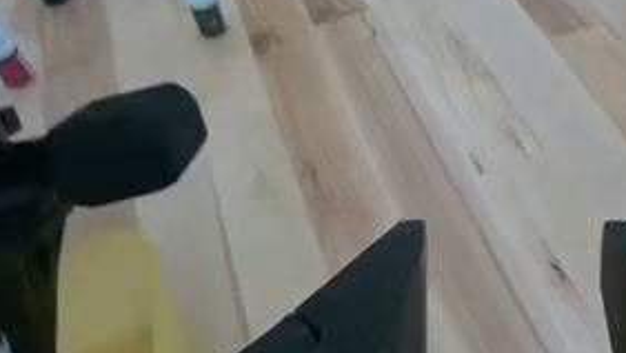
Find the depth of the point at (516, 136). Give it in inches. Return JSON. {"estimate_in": 15.4}
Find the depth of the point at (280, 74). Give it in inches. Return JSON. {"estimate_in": 18.4}
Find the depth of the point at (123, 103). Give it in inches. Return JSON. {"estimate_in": 10.1}
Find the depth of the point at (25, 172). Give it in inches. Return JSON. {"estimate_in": 10.5}
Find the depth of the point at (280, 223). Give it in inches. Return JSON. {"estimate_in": 15.5}
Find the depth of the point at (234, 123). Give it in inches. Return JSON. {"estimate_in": 17.6}
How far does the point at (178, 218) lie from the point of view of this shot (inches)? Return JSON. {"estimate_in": 16.1}
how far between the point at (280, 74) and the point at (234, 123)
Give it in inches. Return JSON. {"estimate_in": 1.8}
